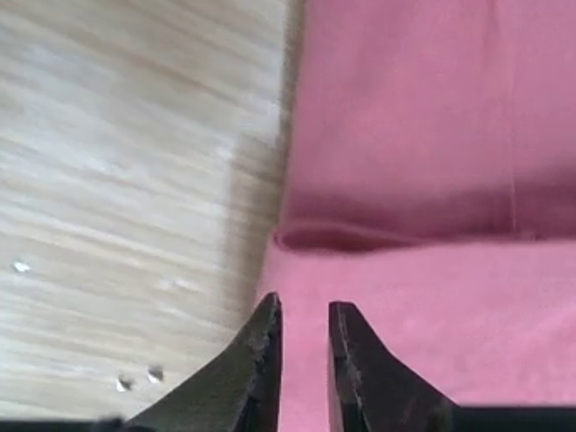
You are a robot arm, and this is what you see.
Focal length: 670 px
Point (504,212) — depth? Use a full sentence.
Measured from the camera, point (504,212) is 21.2 centimetres away.
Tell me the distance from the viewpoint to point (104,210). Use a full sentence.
The estimated depth of point (104,210) from the camera is 18.6 centimetres.
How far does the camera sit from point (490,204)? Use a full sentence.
In camera coordinates, point (490,204) has a depth of 21.0 centimetres.
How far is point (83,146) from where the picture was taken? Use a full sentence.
The image puts point (83,146) at a depth of 17.4 centimetres.
